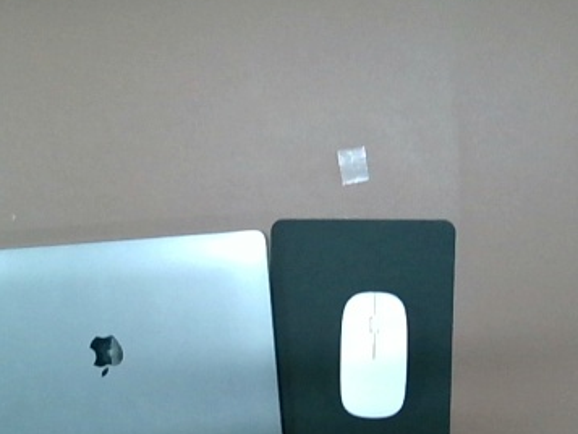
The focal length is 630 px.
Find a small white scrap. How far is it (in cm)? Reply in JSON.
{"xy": [350, 157], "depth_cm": 54.9}
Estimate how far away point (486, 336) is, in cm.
56.1
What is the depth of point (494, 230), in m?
0.55
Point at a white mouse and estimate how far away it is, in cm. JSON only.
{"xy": [376, 314], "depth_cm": 55.5}
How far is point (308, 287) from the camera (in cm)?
56.4
